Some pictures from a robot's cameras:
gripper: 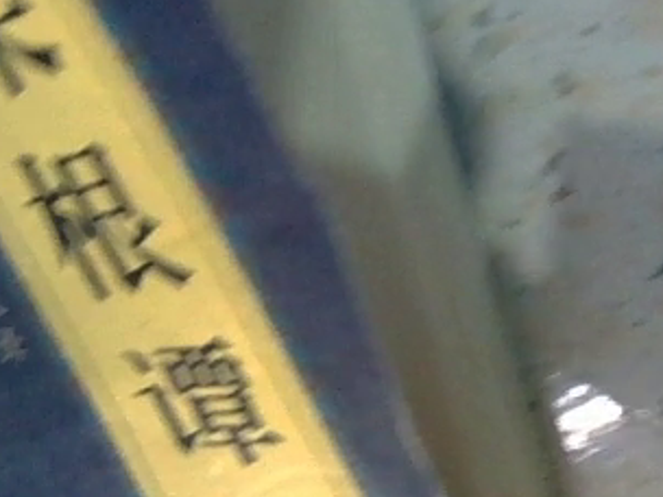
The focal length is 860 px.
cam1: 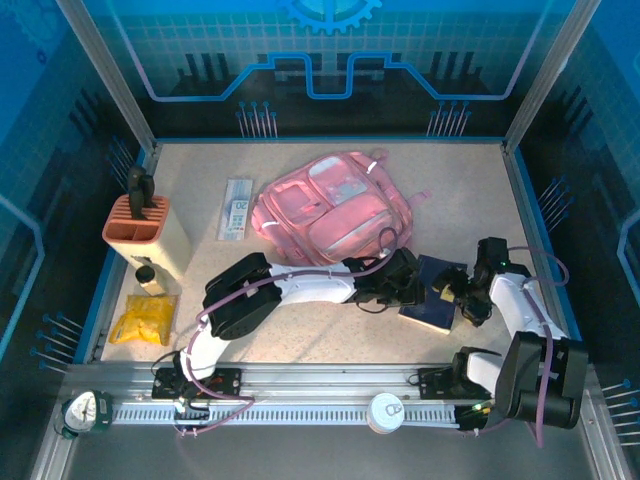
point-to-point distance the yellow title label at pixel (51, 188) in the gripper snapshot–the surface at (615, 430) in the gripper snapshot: 6.7 centimeters
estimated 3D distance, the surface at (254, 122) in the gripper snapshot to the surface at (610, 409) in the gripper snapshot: 5.7 centimeters
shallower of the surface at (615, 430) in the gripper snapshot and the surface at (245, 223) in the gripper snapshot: The surface at (245, 223) in the gripper snapshot
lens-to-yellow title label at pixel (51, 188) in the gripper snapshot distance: 8.1 centimeters
